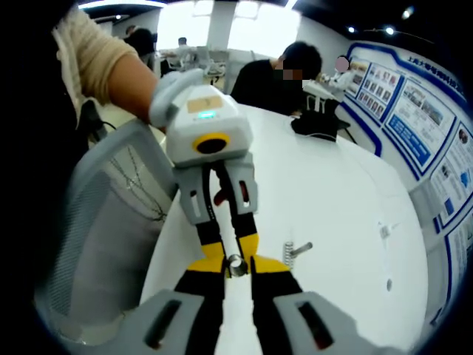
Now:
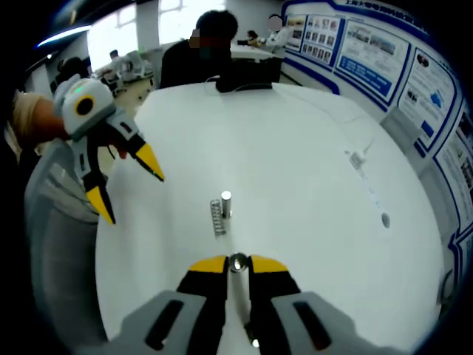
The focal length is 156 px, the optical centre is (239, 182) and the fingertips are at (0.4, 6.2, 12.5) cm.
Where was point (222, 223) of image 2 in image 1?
[291, 261]
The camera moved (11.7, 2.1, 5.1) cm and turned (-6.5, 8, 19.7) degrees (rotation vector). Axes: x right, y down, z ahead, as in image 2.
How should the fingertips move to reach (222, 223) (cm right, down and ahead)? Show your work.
In image 1: (291, 261)
Lens distortion: too large to triangulate
Depth by eye ≈ 22.1 cm
Right of the camera = (x - centre x) · depth / focal length = (222 - 239) · 22.1 / 156 = -2.4 cm
Down from the camera = (y - centre y) · depth / focal length = (223 - 182) · 22.1 / 156 = 5.8 cm
From the fingertips = (right, down, depth) - fingertips = (-2.4, 5.8, 22.1) - (0.4, 6.2, 12.5) = (-2.8, -0.4, 9.6) cm
Between the fingers? no
